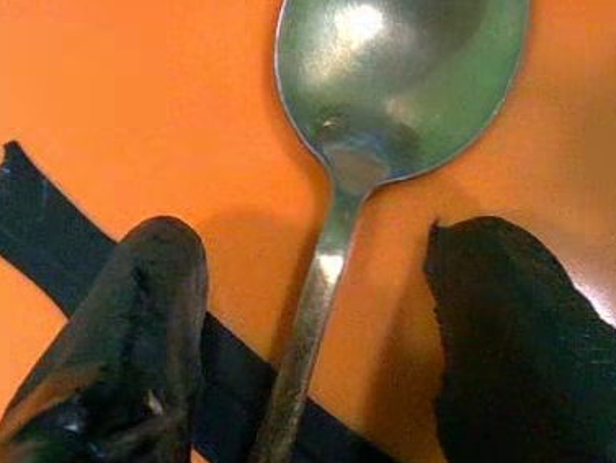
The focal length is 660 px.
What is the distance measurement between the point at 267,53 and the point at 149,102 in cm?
2.2

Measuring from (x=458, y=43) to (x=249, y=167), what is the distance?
0.04 m

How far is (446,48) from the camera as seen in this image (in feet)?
0.36

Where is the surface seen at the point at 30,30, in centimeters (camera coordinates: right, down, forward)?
(-5.0, -3.6, 11.4)

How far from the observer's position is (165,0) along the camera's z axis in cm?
11.4

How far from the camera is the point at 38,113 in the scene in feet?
0.36

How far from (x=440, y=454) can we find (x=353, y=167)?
0.05 m

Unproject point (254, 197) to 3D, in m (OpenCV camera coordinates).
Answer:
(-0.009, -0.006, 0.107)

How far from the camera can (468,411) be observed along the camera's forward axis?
9.3 cm

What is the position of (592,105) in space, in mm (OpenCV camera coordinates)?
(47, -21, 111)

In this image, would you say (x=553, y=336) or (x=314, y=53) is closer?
(x=553, y=336)

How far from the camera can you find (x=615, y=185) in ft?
0.34

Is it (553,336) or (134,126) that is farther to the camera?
(134,126)

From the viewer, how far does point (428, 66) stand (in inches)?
4.35

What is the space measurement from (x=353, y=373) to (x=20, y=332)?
5.3 centimetres

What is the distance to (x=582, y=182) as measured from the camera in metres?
0.11

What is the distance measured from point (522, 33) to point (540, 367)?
0.06 metres

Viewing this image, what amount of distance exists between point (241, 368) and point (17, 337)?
36 mm

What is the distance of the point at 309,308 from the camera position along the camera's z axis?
0.328 feet

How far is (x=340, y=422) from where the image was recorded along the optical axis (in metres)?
0.10
